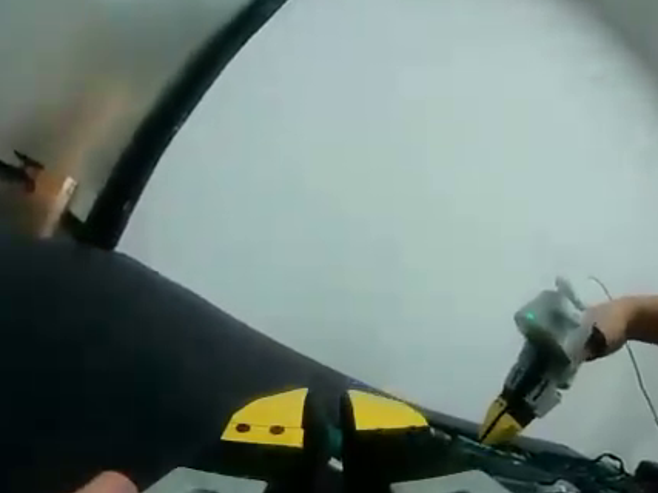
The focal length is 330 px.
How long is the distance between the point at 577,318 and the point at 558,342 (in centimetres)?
3.0

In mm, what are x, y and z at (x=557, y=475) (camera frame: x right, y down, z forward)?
(278, 283, 251)

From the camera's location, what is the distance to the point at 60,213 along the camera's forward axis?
1.376ft

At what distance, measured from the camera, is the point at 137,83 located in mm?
443

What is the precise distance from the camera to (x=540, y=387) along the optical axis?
0.892 ft

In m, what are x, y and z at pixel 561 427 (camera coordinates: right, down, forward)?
(0.614, 0.483, 0.602)

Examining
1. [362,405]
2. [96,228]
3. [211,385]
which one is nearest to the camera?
[362,405]

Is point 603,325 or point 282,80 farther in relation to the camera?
point 282,80

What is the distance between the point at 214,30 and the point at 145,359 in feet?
2.063

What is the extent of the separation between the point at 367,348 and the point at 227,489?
1.819 ft

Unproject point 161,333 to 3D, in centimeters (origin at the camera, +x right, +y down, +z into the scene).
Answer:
(-17.7, 9.1, 30.3)

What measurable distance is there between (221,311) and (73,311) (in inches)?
13.28

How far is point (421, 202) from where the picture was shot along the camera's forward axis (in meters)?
0.608

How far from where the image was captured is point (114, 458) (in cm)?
10.7

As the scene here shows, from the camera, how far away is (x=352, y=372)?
1.881ft

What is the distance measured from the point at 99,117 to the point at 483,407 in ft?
3.015

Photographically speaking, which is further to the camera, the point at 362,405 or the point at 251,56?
the point at 251,56

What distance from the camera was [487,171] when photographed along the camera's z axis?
2.061ft

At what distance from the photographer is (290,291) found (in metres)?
0.574

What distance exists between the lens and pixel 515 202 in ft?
2.066

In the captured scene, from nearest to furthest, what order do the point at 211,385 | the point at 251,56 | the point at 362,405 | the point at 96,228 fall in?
the point at 362,405, the point at 211,385, the point at 96,228, the point at 251,56

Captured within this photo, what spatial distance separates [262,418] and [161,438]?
0.117 metres

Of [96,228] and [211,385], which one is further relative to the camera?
[96,228]
